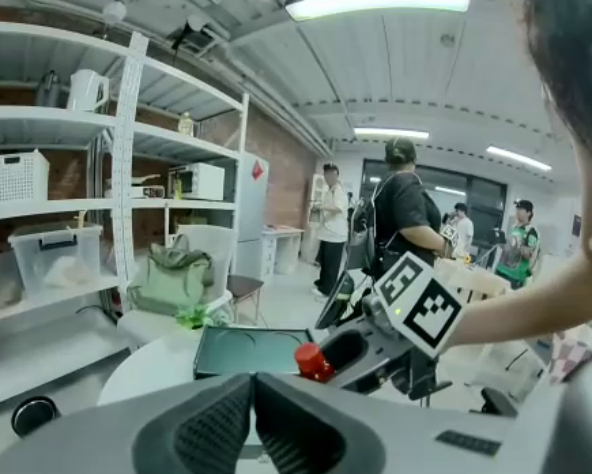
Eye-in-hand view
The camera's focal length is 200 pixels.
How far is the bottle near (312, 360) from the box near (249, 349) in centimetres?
~21.6 centimetres.
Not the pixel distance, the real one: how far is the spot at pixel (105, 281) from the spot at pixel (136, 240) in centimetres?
~83.9 centimetres.
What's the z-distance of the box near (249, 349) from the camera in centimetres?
~36.1 centimetres.
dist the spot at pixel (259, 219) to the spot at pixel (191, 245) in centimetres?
~109.2 centimetres.
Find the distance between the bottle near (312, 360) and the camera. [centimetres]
~19.9 centimetres.
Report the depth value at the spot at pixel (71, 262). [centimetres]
~57.5 centimetres.
